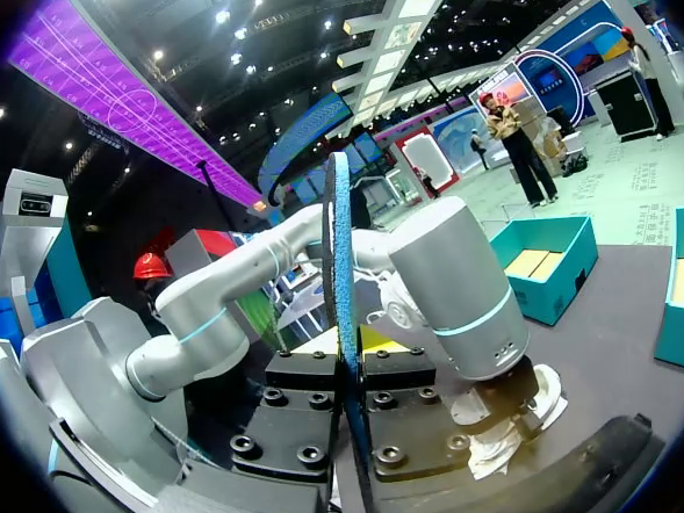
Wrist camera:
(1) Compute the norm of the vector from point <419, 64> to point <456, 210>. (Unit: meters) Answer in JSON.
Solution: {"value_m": 9.82}
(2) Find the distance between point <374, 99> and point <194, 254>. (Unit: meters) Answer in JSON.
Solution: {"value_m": 7.62}
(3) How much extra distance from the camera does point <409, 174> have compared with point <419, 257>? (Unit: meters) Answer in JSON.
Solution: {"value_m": 7.65}
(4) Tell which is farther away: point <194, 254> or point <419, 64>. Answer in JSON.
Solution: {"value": "point <419, 64>"}
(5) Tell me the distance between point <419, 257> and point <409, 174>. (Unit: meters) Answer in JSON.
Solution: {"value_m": 8.44}
